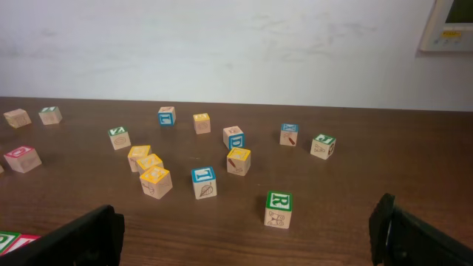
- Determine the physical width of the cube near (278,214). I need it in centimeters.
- 2.9 centimetres
